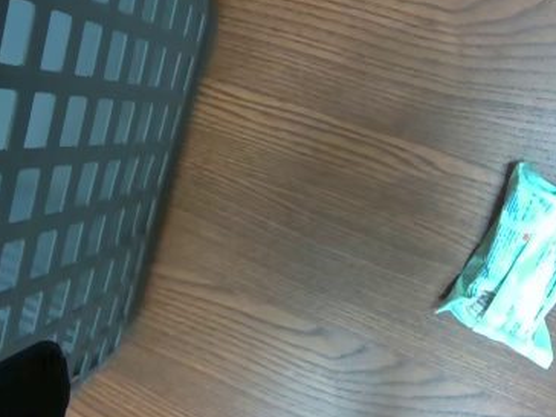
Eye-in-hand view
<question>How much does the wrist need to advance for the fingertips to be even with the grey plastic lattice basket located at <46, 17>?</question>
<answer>5.8 inches</answer>
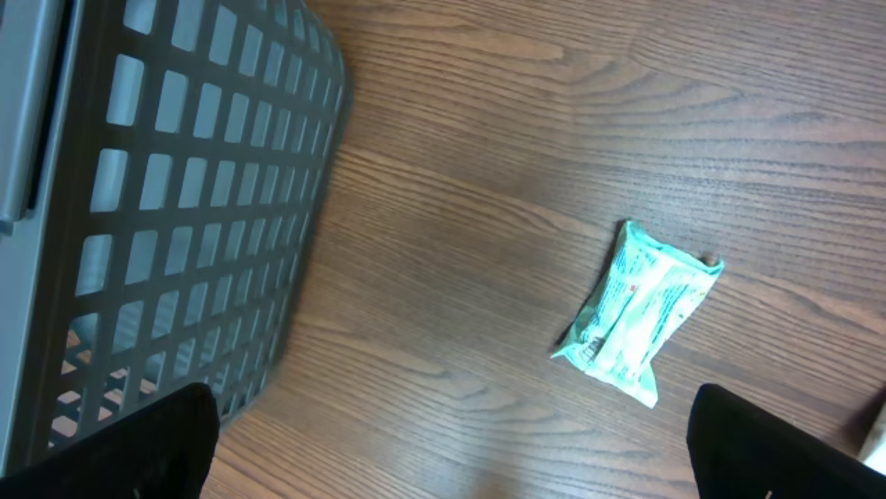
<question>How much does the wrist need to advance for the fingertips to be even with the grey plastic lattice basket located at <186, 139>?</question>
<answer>5.5 inches</answer>
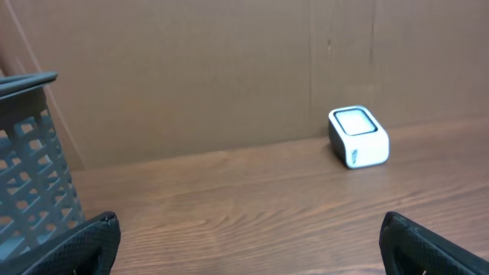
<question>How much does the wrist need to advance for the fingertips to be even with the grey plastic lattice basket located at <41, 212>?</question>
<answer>5.6 inches</answer>
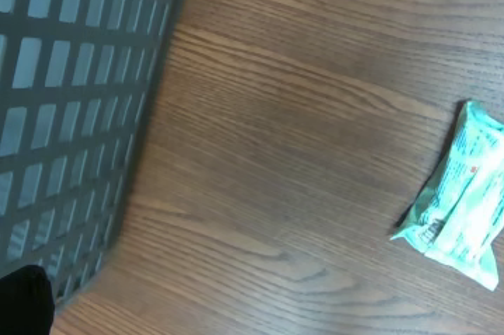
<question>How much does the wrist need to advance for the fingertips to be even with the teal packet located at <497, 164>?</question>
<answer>8.8 inches</answer>
